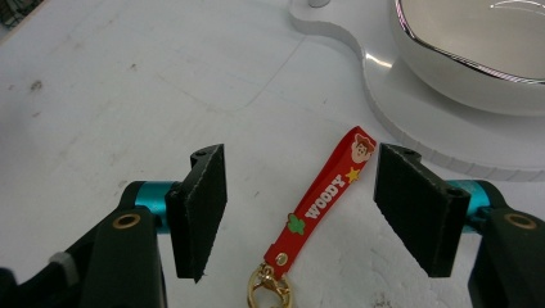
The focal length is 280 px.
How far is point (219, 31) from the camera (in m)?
0.288
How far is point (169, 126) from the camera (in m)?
0.252
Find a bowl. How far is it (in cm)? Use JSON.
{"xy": [469, 41], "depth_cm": 18.6}
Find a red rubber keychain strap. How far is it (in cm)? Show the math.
Location: (352, 152)
Opposite edges: (273, 268), (367, 133)
Apparent size = sqrt((367 - 273)**2 + (268 - 133)**2) = 165 px
Physical size ~ 10.1 cm
Distance from the camera = focal length * physical size / apparent size = 280 * 10.1 / 165 = 17.1 cm
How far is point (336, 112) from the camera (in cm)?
20.8
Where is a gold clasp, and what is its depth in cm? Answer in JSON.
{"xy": [261, 279], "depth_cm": 16.6}
